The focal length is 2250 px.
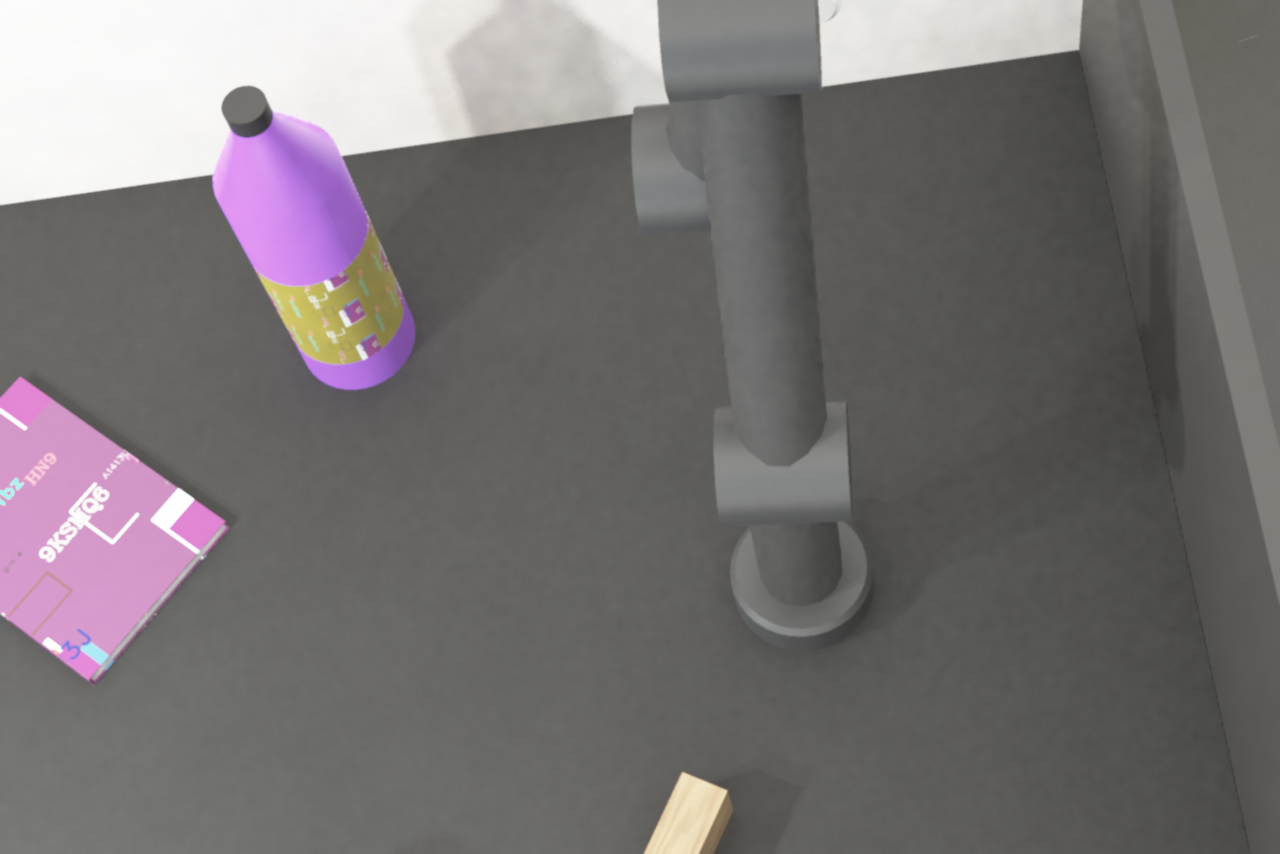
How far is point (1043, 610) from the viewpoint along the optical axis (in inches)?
61.07

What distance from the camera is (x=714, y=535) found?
5.276ft

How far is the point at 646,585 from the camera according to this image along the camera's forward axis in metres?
1.597

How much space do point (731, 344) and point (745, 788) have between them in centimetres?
35.5

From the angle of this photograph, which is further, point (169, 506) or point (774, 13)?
point (169, 506)

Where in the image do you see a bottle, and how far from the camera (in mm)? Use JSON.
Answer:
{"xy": [311, 243], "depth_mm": 1521}

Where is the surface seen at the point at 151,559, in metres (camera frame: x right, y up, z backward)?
(-0.357, -0.097, -1.643)

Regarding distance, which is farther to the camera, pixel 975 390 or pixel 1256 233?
pixel 1256 233

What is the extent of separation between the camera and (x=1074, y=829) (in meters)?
1.480

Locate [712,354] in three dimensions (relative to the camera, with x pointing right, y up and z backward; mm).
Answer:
(54, 54, -1675)

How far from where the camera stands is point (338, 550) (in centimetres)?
164.1

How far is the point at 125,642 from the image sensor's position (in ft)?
5.334

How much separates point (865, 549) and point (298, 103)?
565 mm

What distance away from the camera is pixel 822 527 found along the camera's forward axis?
144.2 centimetres

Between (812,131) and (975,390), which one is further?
(812,131)

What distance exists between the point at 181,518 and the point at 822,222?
1.736ft

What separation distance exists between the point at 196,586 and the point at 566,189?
418 mm

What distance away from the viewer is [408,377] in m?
1.699
